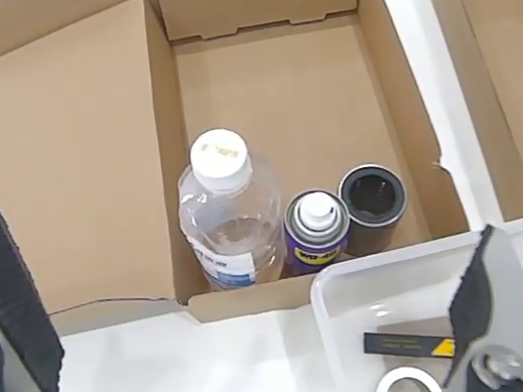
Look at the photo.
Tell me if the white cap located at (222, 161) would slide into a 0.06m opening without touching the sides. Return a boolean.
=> True
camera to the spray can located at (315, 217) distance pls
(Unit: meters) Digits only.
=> 0.311
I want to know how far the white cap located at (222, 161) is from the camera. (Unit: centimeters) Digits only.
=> 24.9
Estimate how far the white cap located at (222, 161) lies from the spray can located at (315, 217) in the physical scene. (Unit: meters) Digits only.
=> 0.088
